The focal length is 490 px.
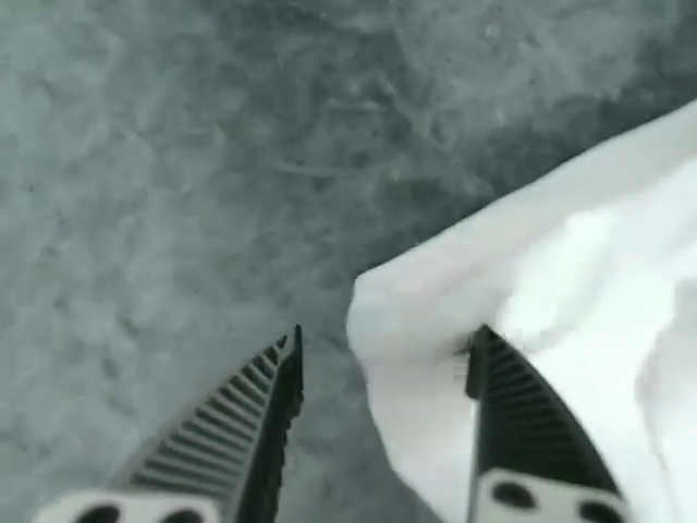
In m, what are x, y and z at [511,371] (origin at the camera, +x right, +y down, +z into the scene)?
(0.037, 0.025, 0.108)

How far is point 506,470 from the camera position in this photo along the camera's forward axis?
8.0 cm

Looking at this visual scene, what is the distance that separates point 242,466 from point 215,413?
16 millimetres

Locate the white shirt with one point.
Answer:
(566, 274)

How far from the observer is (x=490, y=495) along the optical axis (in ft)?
0.240

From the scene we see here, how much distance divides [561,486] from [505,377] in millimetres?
31

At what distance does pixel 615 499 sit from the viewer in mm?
73

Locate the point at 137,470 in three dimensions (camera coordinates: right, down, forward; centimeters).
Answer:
(-3.3, 3.5, 8.2)

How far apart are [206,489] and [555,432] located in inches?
2.38

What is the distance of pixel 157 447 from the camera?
0.284 ft

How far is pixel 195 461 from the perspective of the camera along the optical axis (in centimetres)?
8.4

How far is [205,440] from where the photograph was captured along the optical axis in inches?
3.48

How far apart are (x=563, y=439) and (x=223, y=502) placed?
0.189 ft

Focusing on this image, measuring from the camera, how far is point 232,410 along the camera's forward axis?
0.096 meters

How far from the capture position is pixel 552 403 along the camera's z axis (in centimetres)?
9.6
